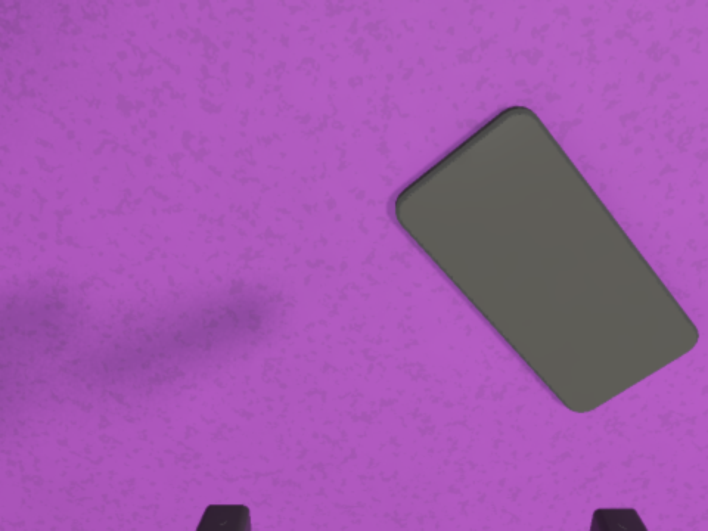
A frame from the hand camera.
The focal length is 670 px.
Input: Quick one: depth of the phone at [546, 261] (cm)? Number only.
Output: 28.9
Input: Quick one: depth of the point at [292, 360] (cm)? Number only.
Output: 32.6
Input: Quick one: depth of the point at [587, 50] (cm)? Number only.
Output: 25.7
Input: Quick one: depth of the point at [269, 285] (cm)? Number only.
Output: 30.8
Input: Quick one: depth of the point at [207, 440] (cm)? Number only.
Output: 35.0
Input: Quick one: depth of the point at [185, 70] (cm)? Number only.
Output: 26.7
